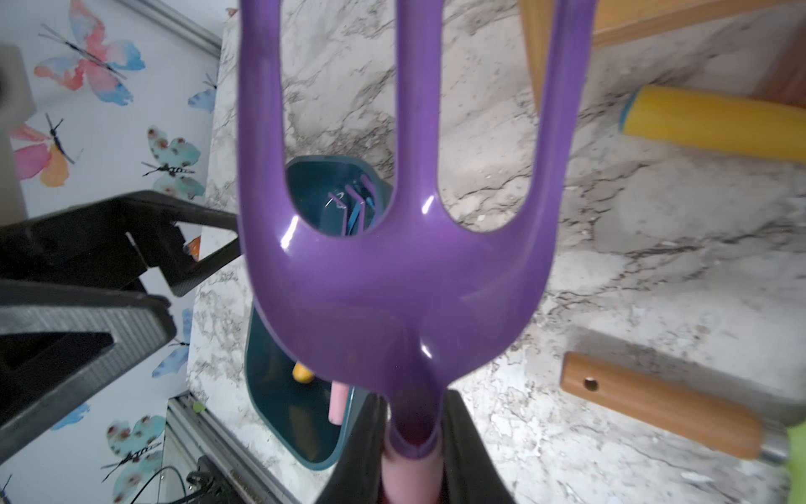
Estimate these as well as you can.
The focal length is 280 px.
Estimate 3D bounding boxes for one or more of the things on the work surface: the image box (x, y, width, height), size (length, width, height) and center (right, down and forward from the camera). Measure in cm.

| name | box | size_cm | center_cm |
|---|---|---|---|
| wooden handle utensil | [560, 352, 204, 107] | [8.0, 2.1, 2.7] | [13.3, 7.2, 15.2] |

